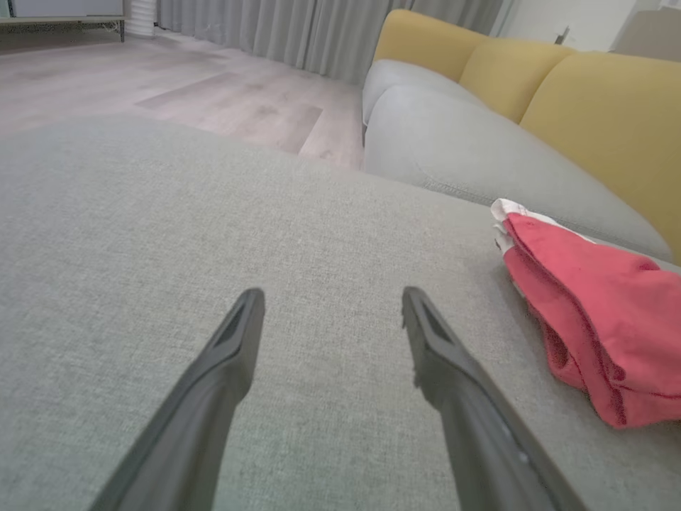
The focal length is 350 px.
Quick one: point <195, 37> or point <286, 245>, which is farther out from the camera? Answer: Point <195, 37>.
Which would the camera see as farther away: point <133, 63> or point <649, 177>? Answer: Point <133, 63>.
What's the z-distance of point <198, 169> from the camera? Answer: Around 11.5 inches.
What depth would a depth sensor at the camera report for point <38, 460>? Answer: Around 4.2 inches.
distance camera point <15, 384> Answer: Around 4.9 inches.
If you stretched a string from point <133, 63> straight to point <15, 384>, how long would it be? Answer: Around 94.0 inches.
